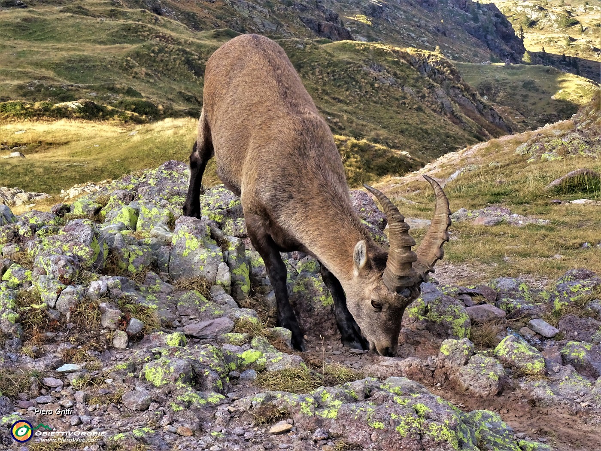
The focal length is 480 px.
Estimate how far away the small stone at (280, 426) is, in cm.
445.3
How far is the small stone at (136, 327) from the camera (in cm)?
622.7
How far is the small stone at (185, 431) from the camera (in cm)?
437.9
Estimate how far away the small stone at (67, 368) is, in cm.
530.1
